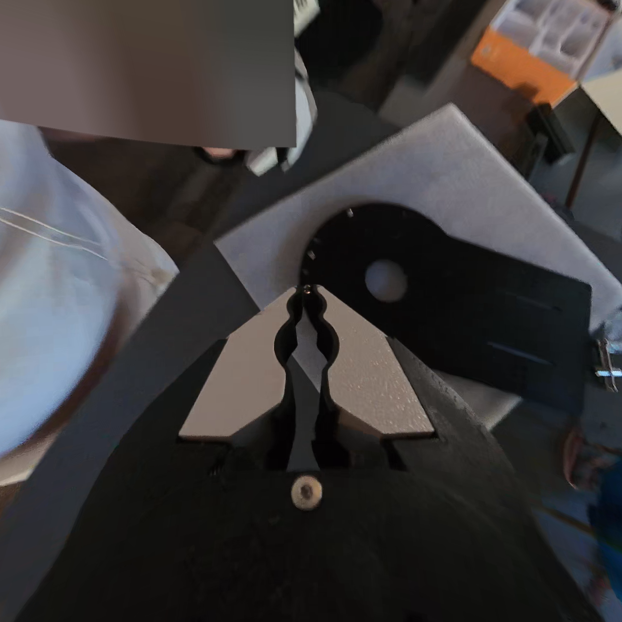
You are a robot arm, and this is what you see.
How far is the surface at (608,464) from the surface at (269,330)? 0.333 m
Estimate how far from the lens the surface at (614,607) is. 0.209 m
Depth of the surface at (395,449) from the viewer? 0.062 m
